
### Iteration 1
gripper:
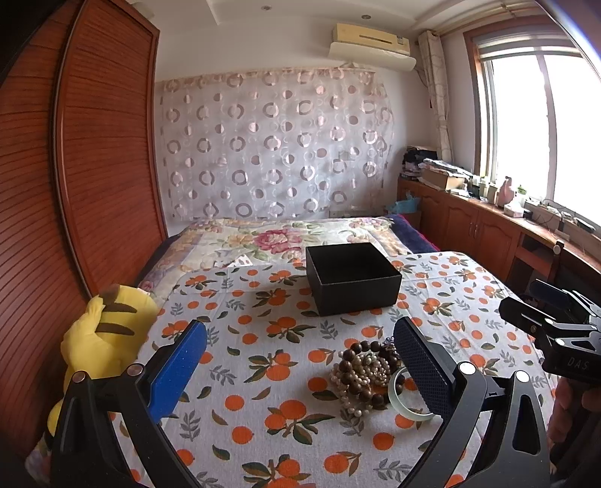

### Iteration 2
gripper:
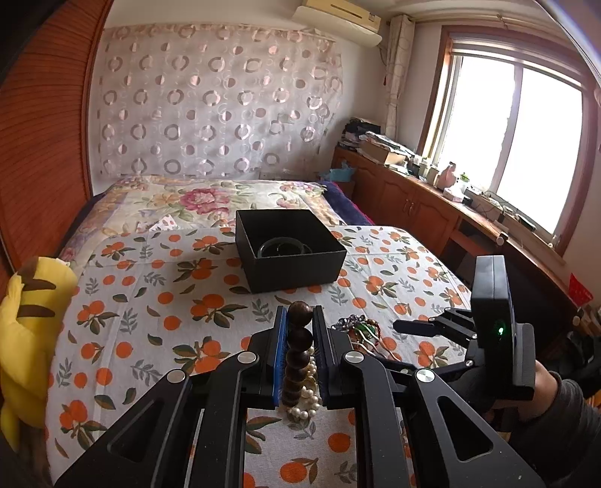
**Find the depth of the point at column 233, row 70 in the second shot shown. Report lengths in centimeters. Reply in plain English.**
The point at column 233, row 70 in the second shot shown sits about 144.2 centimeters away.

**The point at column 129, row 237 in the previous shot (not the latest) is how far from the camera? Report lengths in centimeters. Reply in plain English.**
86.2 centimeters.


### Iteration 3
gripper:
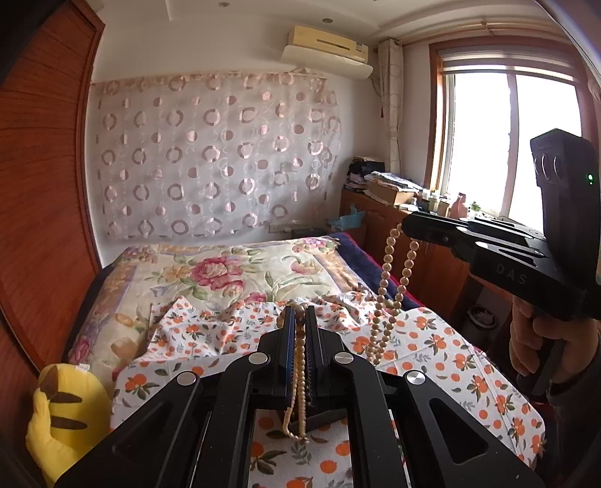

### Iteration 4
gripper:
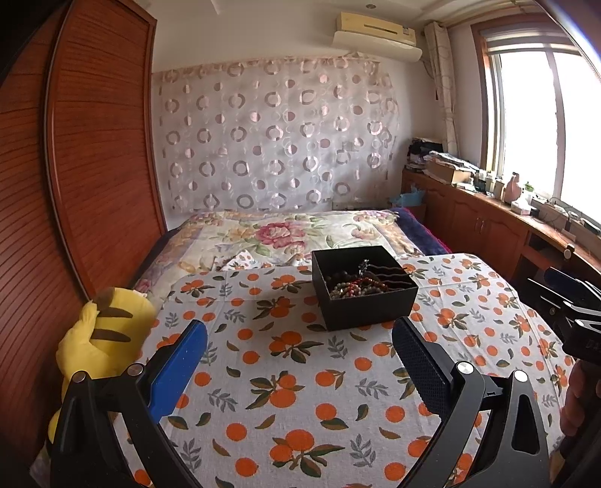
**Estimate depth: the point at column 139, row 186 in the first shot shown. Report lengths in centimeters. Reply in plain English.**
It's 94.2 centimeters away.

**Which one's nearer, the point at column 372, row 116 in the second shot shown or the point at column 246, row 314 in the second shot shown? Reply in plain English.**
Pretty sure it's the point at column 246, row 314 in the second shot shown.

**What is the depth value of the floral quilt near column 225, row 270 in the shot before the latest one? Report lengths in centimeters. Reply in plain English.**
The depth is 113.0 centimeters.

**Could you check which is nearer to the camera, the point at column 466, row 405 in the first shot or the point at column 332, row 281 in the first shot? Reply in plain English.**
I'd say the point at column 466, row 405 in the first shot.

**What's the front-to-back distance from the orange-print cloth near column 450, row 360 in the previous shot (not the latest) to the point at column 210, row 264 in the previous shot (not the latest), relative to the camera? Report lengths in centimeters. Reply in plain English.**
Approximately 82.3 centimeters.

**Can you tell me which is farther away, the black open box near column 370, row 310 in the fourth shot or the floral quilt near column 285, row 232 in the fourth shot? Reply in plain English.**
The floral quilt.

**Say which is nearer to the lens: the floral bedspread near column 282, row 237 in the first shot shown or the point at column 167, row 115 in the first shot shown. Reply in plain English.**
That would be the floral bedspread near column 282, row 237 in the first shot shown.

